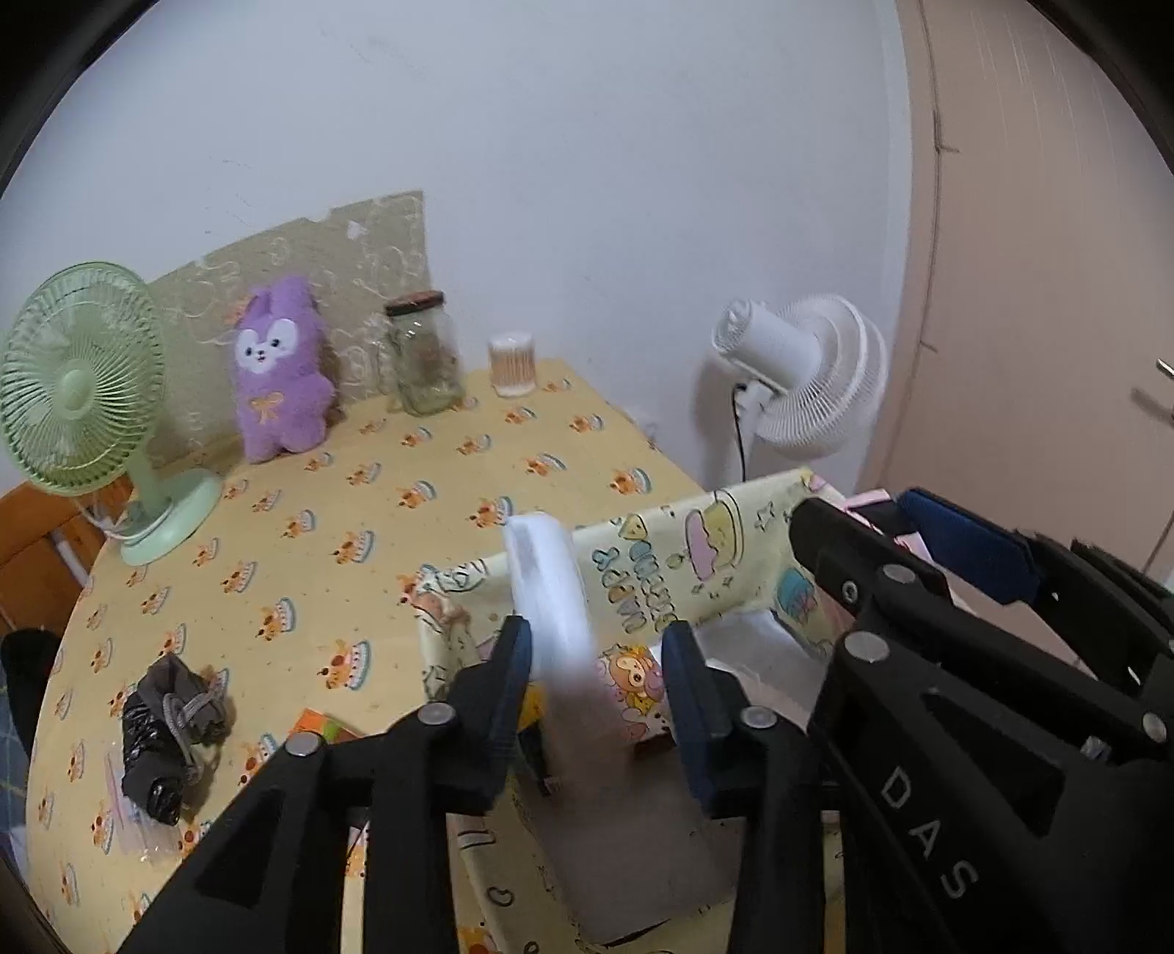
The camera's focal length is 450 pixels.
Starting your eye at the purple plush rabbit in the image and moving it to the white floor fan, does your gaze move right or left?
(A) right (B) left
Answer:
A
Which way does the purple plush rabbit travel if it's shoved inward, toward the photo's middle, right or left?
(A) right (B) left
Answer:
A
Would the purple plush rabbit need a longer hook than the white floor fan to pull it in to the camera?
(A) yes (B) no
Answer:
B
Measuring x from the photo's centre, increasing to the right, is the white floor fan's horizontal error positive or negative?
(A) negative (B) positive
Answer:
B
Does `assert z(the white floor fan) >= z(the purple plush rabbit)` pass, with z the distance along the camera's optical axis?
(A) no (B) yes
Answer:
B
